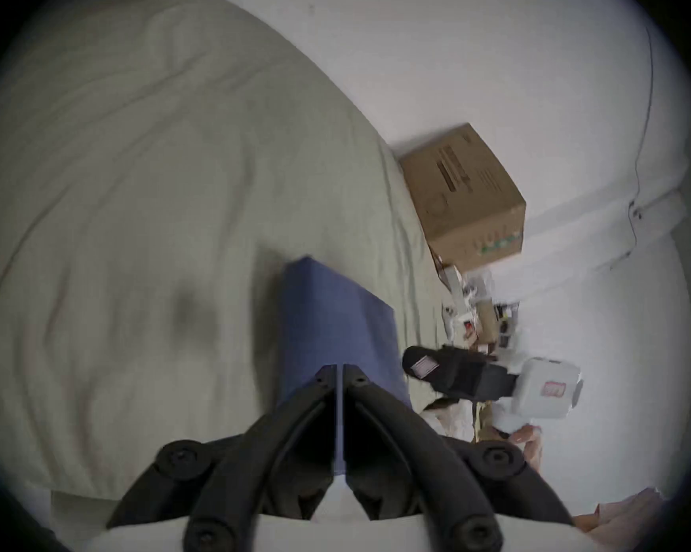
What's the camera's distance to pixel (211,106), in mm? About 184 mm from the camera.
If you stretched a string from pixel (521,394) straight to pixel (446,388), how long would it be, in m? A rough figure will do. 0.09 m or so.
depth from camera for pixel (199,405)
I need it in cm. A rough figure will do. 11 cm or so.
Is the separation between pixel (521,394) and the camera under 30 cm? yep
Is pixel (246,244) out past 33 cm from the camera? nope
